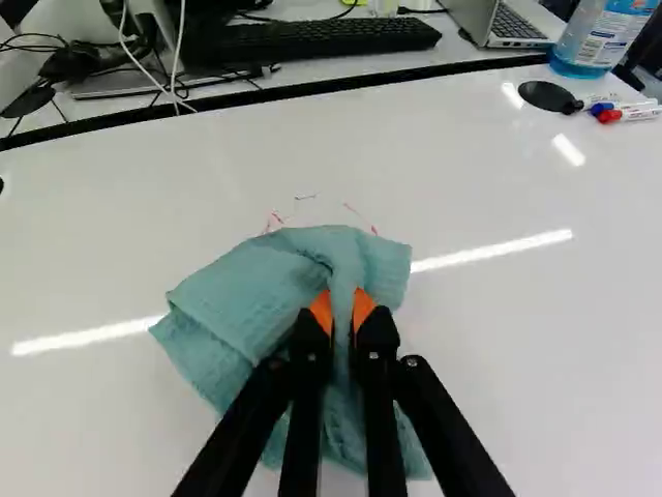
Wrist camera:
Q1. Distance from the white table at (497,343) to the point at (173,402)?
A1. Measured in 3D, the distance from the point at (173,402) to the white table at (497,343) is 25.5 centimeters.

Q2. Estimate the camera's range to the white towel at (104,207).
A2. I don't see a white towel.

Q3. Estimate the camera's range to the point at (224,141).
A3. The camera sees the point at (224,141) at a depth of 32.9 centimeters.

